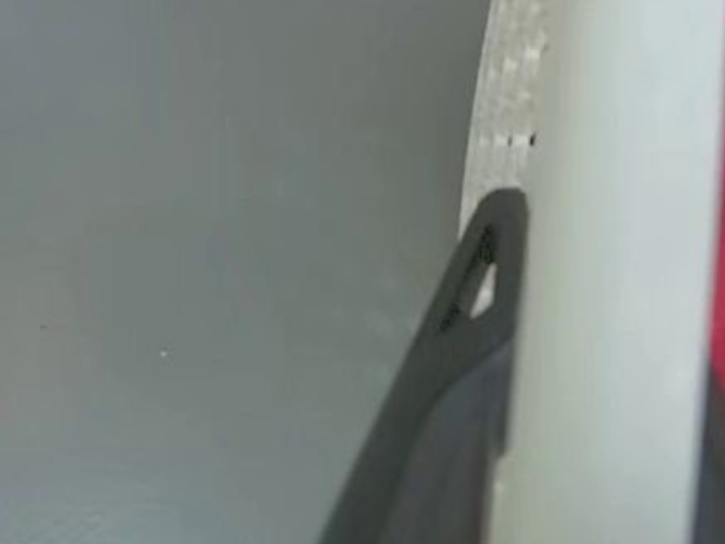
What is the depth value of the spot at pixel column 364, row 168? The depth is 8.0 inches.
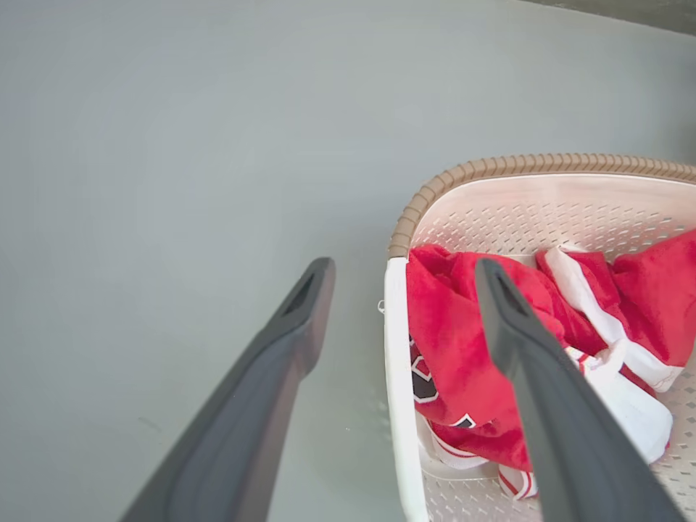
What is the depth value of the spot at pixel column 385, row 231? The depth is 12.7 inches.
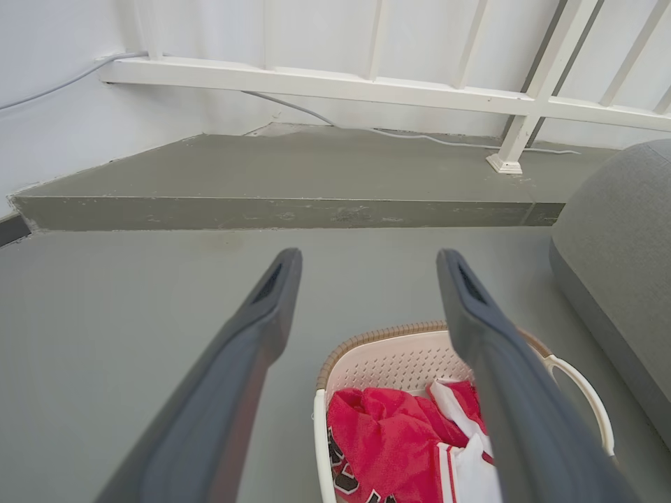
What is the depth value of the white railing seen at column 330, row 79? The depth is 24.4 inches.
